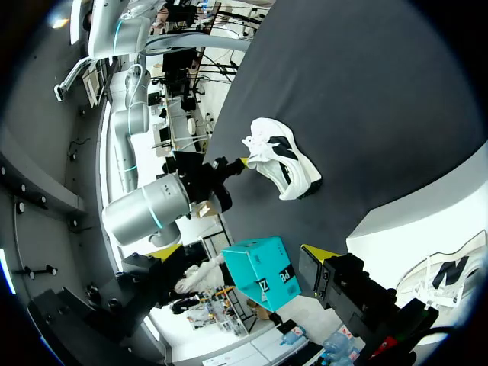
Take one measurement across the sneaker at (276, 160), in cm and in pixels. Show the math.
Actual size ≈ 12.7 cm
Edges: (259, 172), (296, 147)
Size in the image = √((296 − 259)² + (172 − 147)²) = 45 px
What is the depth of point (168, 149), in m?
3.408
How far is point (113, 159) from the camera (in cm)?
291.7
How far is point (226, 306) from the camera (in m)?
2.540
